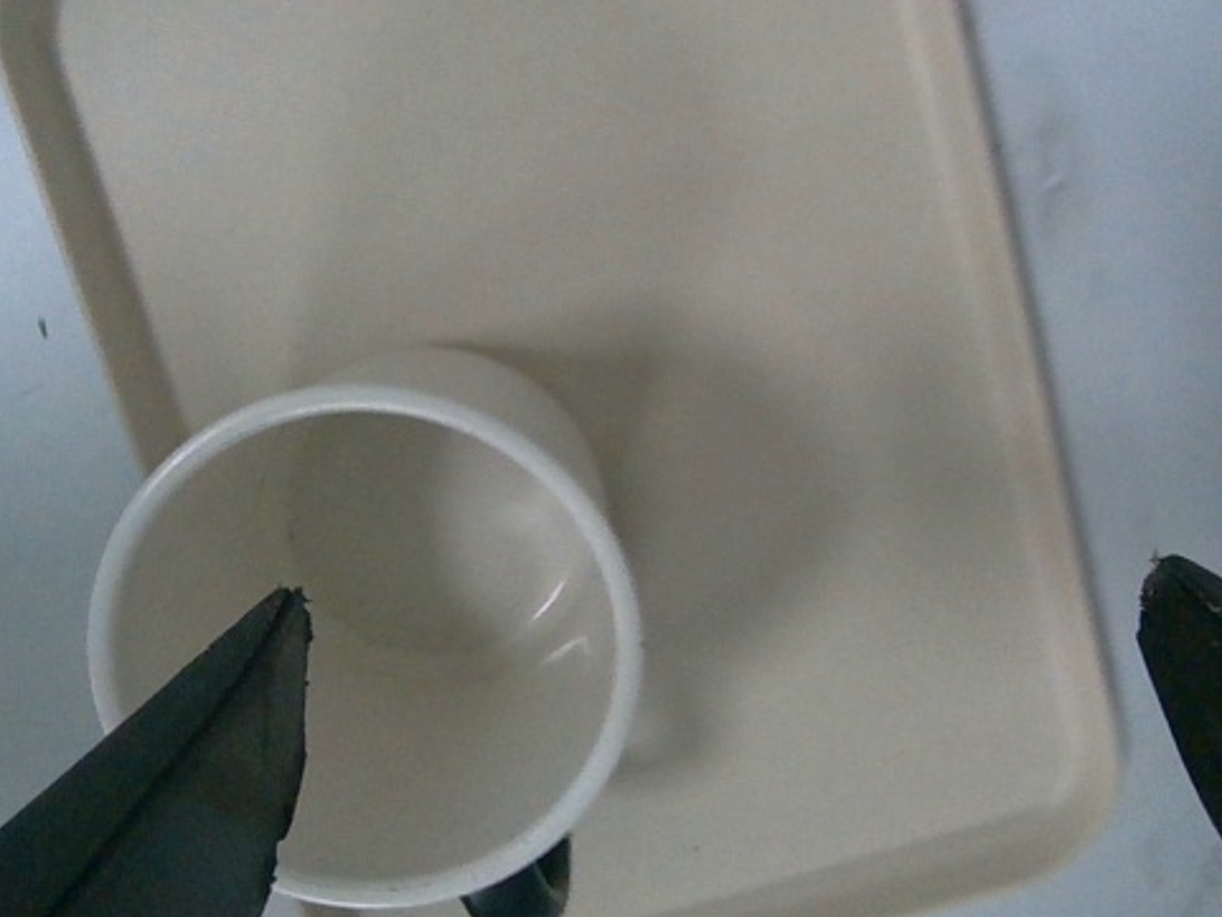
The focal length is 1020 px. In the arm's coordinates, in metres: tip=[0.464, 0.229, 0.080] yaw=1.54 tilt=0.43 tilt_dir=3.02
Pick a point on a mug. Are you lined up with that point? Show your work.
Mug: pixel (415, 488)
Going straight down, the gripper lands at: (601, 399)
Error right in the picture ≈ -0.045 m
Error up in the picture ≈ -0.021 m
Picture right, in the arm's axes = (cos(yaw), sin(yaw)) = (cos(1.54), sin(1.54)) = (0.031, 1.000)
Picture up, in the arm's axes = (-sin(yaw), cos(yaw)) = (-1.000, 0.031)
Move = error right × picture right + error up × picture up = -0.045 × (0.031, 1.000) + (-0.021) × (-1.000, 0.031) = (0.020, -0.046) m
Goal = tip + move = (0.464, 0.229) + (0.020, -0.046) = (0.484, 0.183) m
Distance to move = √(0.020² + (-0.046)²) = 0.050 m
Lined up (within 0.02 m)? 0.050 ≥ 0.02, so no
